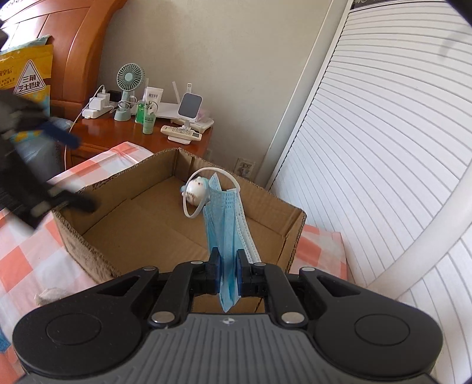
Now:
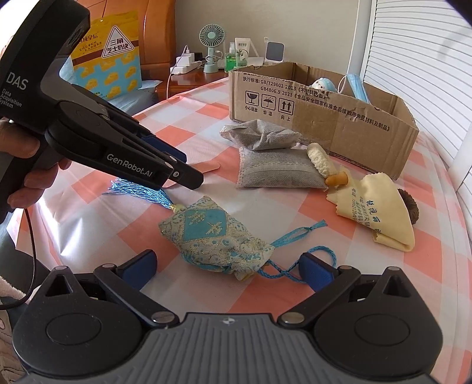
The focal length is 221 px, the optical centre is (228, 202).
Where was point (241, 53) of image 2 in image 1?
[150, 106]
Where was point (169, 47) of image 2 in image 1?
[86, 85]
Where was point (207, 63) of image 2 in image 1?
[119, 109]
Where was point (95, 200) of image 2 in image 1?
out of view
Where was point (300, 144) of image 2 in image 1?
hidden
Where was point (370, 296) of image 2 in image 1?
on the gripper
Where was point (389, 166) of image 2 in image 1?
hidden
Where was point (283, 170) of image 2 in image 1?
hidden
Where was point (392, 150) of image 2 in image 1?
hidden
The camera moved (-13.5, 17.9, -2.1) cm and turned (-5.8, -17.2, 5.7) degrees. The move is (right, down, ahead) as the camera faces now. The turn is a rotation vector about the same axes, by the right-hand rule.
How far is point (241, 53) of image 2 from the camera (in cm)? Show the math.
In image 1: (150, 106)
Lens distortion: too large to triangulate
Depth by eye ≈ 64.9 cm
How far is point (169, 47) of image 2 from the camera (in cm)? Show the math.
In image 1: (86, 85)
Lens distortion: too large to triangulate
Depth by eye ≈ 71.7 cm
